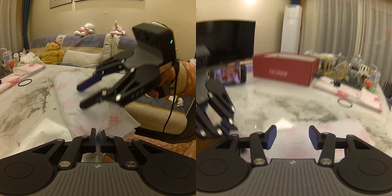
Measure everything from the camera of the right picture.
Prompt: What's the distance between the phone located at (231,74) and the red box located at (285,67)? (Unit: cm) Round it.
Response: Best guess: 21 cm.

Prompt: Calculate the distance from the spot at (286,14) to the bag located at (292,144). (Unit: cm) Round it.
Response: Just about 244 cm.

Prompt: Is the spot at (371,77) nearer to the camera than the red box located at (285,67), or the other way round?
Response: Closer: the red box located at (285,67)

